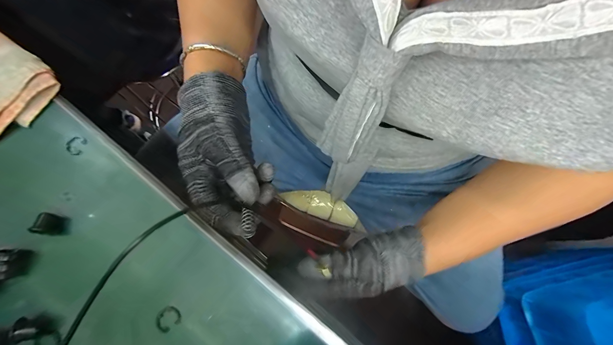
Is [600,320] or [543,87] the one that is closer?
[543,87]

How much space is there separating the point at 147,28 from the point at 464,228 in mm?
591

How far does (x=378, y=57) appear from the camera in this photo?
139 mm

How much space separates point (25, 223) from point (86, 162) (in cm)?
7.0

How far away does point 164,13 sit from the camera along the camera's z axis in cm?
50.4

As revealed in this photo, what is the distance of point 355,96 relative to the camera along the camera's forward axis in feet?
0.541

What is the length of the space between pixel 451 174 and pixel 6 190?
1.633 ft

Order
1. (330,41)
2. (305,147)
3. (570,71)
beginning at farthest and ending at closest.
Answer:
(305,147)
(330,41)
(570,71)

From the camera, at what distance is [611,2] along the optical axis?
0.108 metres

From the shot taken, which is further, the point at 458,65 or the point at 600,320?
the point at 600,320

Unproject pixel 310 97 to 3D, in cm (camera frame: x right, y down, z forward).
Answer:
(0.4, -7.8, 28.4)

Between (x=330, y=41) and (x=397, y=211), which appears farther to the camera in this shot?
(x=397, y=211)

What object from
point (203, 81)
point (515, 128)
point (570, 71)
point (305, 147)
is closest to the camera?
point (570, 71)

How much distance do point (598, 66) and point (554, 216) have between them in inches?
8.01

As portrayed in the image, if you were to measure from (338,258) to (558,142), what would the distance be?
0.607ft

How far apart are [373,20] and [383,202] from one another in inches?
13.09

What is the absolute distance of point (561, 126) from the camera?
14.0cm

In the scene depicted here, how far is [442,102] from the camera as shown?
0.156m

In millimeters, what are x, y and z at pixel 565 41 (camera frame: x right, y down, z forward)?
(109, -55, 114)

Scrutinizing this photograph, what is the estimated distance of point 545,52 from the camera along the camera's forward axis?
0.391 feet

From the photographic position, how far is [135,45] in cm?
49.3

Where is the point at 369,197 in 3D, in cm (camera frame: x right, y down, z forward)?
(10.1, 3.9, 43.6)

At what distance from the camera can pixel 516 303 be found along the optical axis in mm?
666
